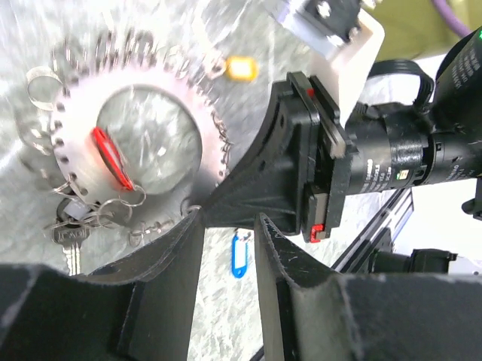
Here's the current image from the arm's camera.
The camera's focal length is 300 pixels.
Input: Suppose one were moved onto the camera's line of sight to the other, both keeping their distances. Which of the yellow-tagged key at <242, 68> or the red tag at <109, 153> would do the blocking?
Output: The red tag.
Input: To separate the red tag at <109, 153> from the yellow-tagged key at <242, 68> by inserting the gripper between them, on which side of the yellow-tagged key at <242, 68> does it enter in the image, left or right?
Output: Left.
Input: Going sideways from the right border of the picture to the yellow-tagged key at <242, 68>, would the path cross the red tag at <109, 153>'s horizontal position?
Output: No.
